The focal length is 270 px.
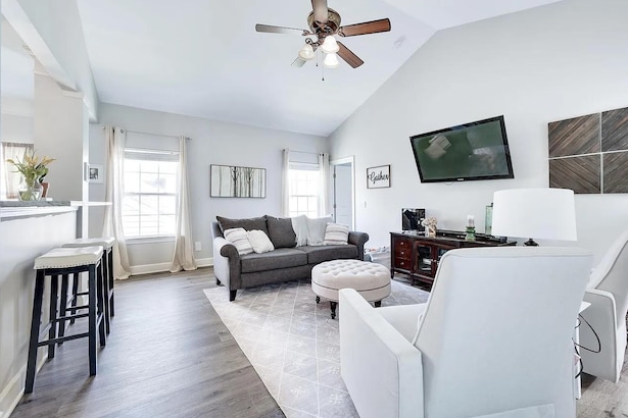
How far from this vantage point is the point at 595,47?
2457 millimetres

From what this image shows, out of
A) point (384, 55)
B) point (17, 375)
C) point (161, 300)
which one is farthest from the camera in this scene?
point (384, 55)

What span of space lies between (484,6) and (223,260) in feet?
13.5

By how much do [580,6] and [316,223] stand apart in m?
3.70

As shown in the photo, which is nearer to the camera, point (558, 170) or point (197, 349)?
point (197, 349)

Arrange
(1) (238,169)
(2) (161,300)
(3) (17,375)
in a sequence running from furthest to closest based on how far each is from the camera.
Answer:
(1) (238,169) > (2) (161,300) > (3) (17,375)

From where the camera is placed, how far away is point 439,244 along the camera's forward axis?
3.38 meters

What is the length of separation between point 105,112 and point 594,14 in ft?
19.6

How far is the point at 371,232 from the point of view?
16.4 ft

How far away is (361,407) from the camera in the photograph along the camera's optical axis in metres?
1.30

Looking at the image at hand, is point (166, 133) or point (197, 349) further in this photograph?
point (166, 133)

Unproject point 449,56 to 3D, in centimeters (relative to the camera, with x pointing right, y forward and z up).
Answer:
(181, 358, 204)

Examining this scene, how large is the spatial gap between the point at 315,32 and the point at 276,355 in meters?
2.58

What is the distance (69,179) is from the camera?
9.43 feet

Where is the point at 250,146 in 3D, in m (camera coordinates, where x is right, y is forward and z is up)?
(-1.23, 5.24, 1.22)

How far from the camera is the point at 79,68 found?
2.79m

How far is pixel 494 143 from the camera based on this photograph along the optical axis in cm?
307

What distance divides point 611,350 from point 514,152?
6.96ft

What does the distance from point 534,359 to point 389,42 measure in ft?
12.7

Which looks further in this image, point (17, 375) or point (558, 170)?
point (558, 170)

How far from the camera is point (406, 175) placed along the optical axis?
4.29m

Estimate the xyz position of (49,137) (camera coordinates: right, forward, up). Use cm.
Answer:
(-275, 280, 75)

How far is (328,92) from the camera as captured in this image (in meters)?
4.60
